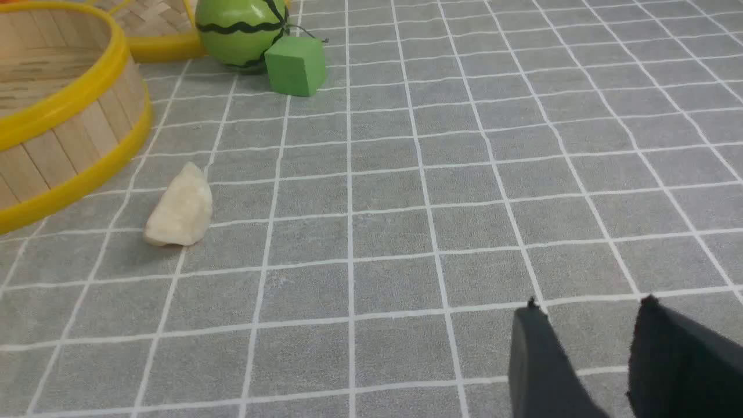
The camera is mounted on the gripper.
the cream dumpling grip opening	3.2 centimetres
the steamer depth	32.9 centimetres
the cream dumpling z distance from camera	30.7 centimetres
